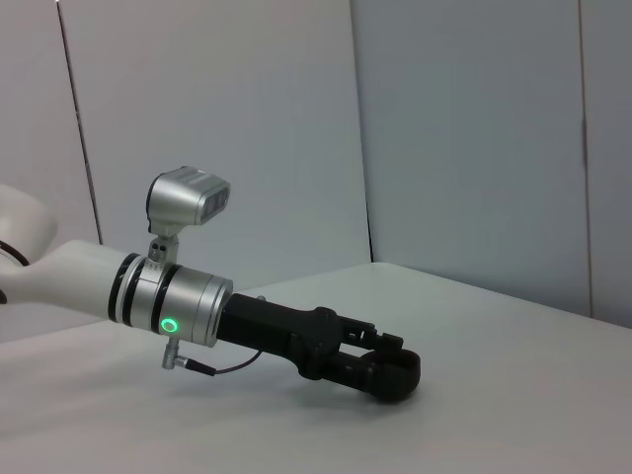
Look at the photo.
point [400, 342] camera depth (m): 0.50
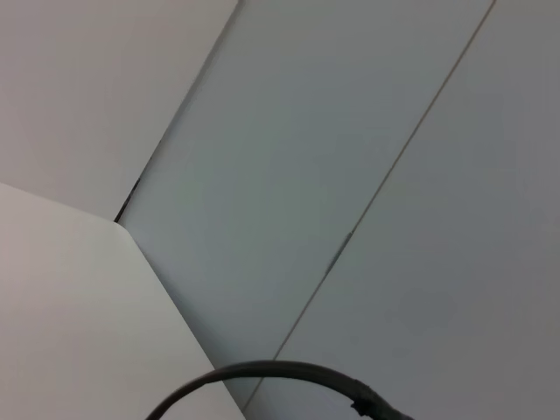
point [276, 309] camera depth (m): 0.55
